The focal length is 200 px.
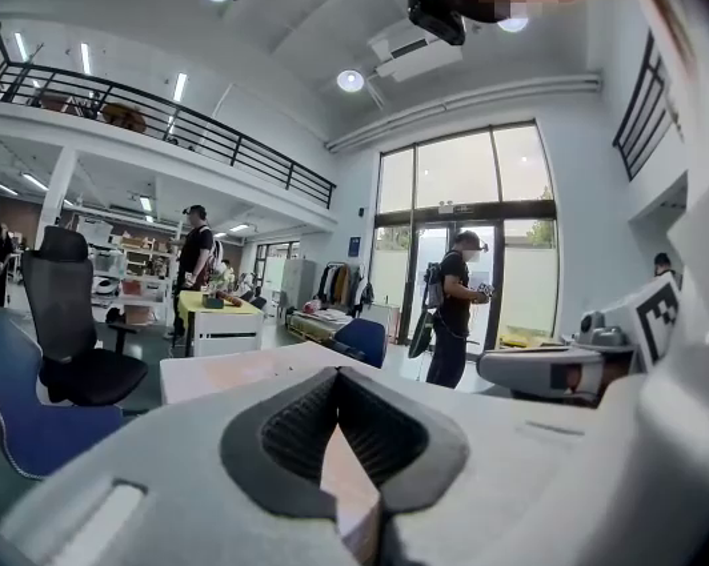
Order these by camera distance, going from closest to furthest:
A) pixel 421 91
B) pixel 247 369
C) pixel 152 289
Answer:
1. pixel 247 369
2. pixel 152 289
3. pixel 421 91

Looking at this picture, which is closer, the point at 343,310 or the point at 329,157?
the point at 343,310

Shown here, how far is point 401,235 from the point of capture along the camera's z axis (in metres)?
4.08

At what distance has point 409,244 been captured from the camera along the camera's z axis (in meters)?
3.88

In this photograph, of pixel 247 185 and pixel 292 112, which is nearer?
pixel 247 185

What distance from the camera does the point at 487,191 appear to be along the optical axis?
3.11m

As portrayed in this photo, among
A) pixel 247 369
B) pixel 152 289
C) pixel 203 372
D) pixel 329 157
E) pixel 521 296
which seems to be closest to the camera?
pixel 203 372

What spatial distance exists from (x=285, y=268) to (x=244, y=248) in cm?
248.7

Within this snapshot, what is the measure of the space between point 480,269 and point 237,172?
14.756ft

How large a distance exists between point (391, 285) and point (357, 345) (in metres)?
2.83

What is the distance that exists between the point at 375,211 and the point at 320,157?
2156mm

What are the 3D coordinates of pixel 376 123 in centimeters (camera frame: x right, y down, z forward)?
(55.1, -355.6, 371.3)

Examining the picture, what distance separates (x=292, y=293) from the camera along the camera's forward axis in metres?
4.97

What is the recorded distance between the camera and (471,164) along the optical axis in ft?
10.77

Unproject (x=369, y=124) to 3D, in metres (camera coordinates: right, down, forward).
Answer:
(0.408, -3.601, 3.804)

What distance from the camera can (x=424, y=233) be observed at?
3.82 m

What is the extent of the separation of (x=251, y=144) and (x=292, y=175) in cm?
116.3

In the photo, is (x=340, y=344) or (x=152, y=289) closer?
(x=340, y=344)

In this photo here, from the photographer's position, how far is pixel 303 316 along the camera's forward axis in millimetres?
3564

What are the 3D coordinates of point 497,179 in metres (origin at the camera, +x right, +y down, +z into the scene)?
(2.630, -1.830, 2.972)

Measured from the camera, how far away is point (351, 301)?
12.554ft

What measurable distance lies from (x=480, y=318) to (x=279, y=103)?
6.07 meters

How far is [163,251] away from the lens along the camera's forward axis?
227.8 cm
